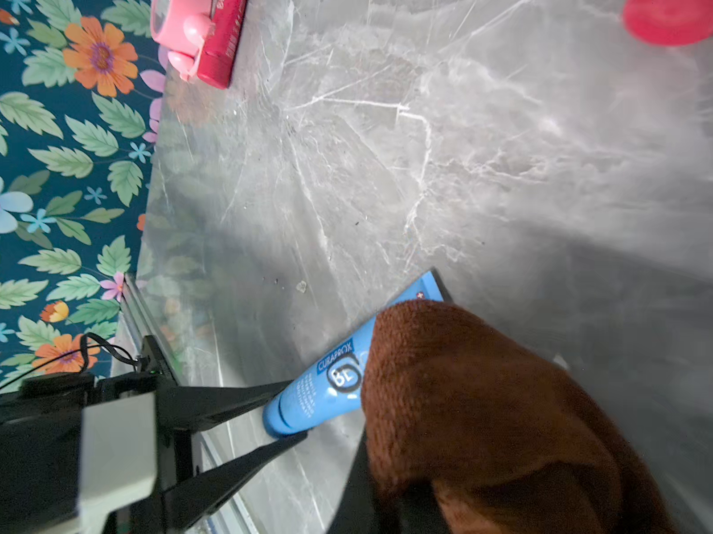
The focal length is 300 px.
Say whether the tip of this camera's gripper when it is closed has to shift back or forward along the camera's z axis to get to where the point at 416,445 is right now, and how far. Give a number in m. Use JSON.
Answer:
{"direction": "back", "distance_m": 0.029}

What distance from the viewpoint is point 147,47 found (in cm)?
57.4

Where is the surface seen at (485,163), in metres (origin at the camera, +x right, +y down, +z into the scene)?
(0.062, -0.047, 0.139)

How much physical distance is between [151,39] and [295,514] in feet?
2.418

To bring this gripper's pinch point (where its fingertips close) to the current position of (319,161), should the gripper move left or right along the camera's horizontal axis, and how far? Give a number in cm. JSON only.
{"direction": "left", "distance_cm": 3.5}

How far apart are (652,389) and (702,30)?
0.107 metres

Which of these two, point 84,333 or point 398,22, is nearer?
point 398,22

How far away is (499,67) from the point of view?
0.445 feet

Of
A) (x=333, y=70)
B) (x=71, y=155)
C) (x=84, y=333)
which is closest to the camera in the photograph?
(x=333, y=70)

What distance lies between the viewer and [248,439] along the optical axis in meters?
0.284

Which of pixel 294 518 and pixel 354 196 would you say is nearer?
pixel 354 196

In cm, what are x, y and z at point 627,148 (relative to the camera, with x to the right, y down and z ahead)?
(10.0, -4.1, 10.2)

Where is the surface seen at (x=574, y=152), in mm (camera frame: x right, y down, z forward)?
(88, -43, 113)

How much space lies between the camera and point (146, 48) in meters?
0.572

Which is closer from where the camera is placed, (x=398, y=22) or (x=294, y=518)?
(x=398, y=22)

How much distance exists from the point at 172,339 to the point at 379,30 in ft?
1.451

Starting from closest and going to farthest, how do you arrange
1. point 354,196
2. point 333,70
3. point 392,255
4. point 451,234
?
point 451,234 < point 392,255 < point 354,196 < point 333,70

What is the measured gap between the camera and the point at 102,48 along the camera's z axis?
541mm

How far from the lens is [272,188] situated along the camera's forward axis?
0.898 ft

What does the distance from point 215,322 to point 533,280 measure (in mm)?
327

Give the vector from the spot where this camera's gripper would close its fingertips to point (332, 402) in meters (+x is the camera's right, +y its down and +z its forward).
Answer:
(-0.021, 0.024, 0.079)

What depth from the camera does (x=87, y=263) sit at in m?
0.616

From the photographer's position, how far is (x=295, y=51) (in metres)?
0.259

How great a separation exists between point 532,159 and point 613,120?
0.096ft

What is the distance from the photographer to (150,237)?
0.548 meters

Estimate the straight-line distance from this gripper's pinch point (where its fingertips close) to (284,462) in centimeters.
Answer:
18.6

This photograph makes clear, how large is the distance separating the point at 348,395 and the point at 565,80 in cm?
17.3
